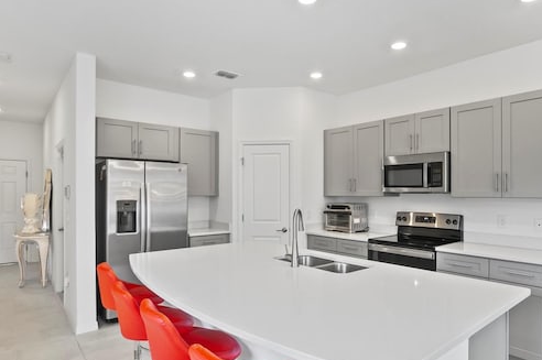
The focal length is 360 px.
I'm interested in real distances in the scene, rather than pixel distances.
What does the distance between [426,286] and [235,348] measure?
39.6 inches

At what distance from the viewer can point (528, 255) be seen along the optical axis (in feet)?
9.20

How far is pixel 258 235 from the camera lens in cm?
460

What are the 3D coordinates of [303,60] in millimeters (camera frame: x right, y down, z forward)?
(332, -1211, 3731)

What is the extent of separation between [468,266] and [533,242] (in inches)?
27.1

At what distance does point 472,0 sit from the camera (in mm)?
2566

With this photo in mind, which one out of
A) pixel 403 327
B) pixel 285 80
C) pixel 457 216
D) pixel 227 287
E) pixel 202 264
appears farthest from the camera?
pixel 285 80

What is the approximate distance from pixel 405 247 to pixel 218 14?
2.65 meters

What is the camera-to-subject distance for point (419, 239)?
3888mm

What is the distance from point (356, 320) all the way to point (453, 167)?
2.67 m

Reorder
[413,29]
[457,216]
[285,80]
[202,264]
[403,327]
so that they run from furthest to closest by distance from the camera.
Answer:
[285,80] > [457,216] > [413,29] > [202,264] > [403,327]

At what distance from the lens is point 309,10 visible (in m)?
2.74

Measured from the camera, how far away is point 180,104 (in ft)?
16.6

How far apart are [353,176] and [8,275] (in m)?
5.72

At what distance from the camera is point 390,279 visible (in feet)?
6.50

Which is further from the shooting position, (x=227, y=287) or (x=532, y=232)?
(x=532, y=232)

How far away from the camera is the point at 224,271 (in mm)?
2186

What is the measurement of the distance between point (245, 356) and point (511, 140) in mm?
2804

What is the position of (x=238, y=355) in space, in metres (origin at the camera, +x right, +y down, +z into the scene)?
(-0.15, 0.82, 1.66)

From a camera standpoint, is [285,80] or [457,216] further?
[285,80]

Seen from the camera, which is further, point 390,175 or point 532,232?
point 390,175

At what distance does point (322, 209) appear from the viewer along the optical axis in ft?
15.7

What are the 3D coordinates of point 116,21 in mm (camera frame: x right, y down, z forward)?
(-1218, -1246, 2960)
